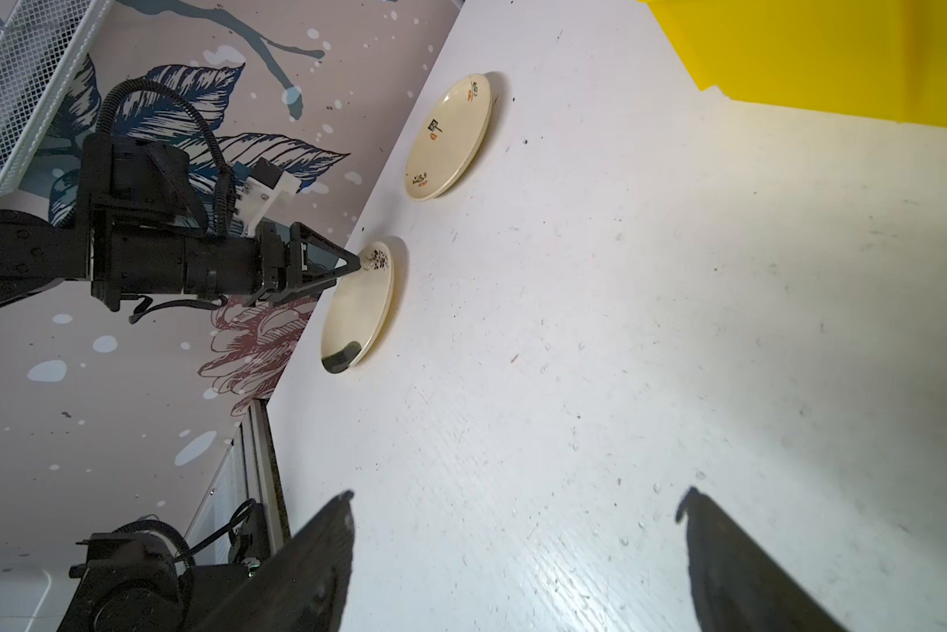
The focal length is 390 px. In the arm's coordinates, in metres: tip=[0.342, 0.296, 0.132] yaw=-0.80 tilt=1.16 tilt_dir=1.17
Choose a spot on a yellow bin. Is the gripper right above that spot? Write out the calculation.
Yellow bin: at (905, 33)
Spot straight below the gripper: (701, 530)
Gap right in the picture ≈ 0.119 m
Gap up in the picture ≈ 0.130 m
Picture right, in the arm's axes = (cos(yaw), sin(yaw)) = (cos(-0.80), sin(-0.80)) = (0.697, -0.717)
Picture up, in the arm's axes = (-sin(yaw), cos(yaw)) = (0.717, 0.697)
Move = gap right × picture right + gap up × picture up = 0.119 × (0.697, -0.717) + 0.130 × (0.717, 0.697) = (0.176, 0.005) m
Goal = tip + move = (0.342, 0.296) + (0.176, 0.005) = (0.518, 0.301) m
Length of the move = √(0.176² + 0.005²) = 0.176 m
Lined up (within 0.02 m)? 0.176 ≥ 0.02, so no
